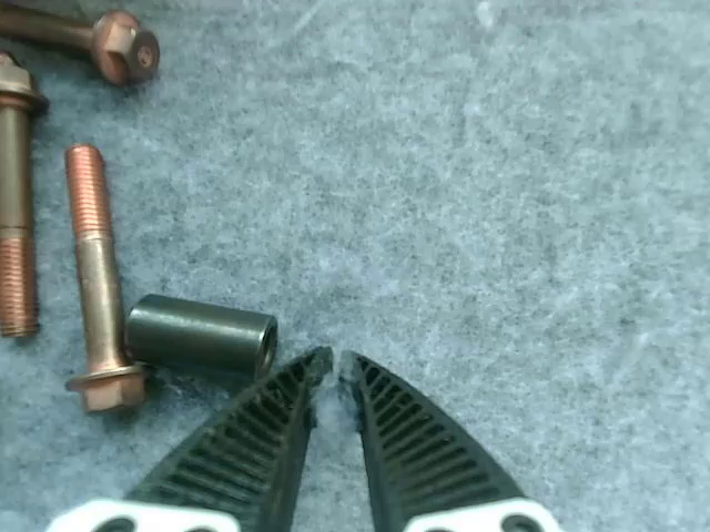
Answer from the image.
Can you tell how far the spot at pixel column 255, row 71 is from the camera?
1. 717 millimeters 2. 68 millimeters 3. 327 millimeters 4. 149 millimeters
4.
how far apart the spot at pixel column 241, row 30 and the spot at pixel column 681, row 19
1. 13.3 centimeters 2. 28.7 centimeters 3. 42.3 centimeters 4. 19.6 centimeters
1.
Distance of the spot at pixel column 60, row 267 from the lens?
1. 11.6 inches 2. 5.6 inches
2.
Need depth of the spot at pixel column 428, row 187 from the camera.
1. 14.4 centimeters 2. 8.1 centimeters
1.
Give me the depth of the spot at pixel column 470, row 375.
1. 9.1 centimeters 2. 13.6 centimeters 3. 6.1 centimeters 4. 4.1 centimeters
2.
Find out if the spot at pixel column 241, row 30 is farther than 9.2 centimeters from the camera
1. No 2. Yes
2.
